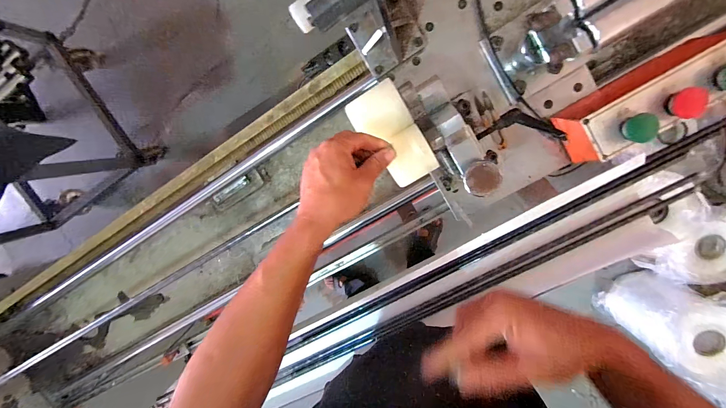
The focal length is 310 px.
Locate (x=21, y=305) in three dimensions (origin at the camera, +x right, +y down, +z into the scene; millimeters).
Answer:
(-1009, 300, 918)

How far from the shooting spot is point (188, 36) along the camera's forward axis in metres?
1.410

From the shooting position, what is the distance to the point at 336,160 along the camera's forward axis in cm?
33.4

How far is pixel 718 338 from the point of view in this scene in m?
1.017

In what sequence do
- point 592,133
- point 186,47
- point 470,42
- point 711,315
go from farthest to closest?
point 186,47, point 711,315, point 470,42, point 592,133

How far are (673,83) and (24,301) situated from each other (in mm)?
1582

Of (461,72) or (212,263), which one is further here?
(212,263)

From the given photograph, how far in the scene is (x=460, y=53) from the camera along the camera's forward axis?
0.526 metres

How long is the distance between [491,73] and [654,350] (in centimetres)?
122.8

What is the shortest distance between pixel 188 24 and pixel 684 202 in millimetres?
2061

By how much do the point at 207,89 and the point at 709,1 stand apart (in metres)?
1.692

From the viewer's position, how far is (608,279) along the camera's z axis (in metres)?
1.342

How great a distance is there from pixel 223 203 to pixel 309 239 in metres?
0.512

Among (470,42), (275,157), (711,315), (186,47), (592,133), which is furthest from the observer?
(186,47)

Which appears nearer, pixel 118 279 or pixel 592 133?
pixel 592 133

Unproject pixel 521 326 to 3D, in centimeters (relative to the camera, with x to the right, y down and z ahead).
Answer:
(13.9, 10.7, 27.2)

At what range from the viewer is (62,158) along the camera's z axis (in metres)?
1.339

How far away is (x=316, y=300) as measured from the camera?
4.925 ft

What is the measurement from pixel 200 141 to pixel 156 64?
379mm

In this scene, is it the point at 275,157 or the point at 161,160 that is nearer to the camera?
the point at 275,157

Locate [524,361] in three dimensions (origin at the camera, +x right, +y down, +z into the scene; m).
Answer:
(0.139, 0.136, 0.267)

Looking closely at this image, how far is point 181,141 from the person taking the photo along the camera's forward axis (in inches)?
60.87

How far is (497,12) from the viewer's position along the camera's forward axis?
503 millimetres
